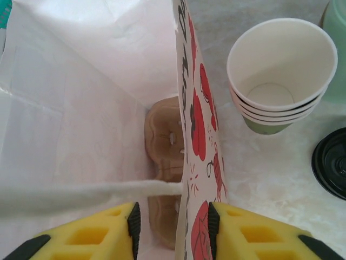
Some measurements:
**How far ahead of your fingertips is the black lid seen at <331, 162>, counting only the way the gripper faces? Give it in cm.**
Approx. 15.5 centimetres

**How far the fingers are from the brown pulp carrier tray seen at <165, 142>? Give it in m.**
Approx. 0.230 metres

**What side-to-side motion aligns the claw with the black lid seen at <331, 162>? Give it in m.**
0.202 metres to the right

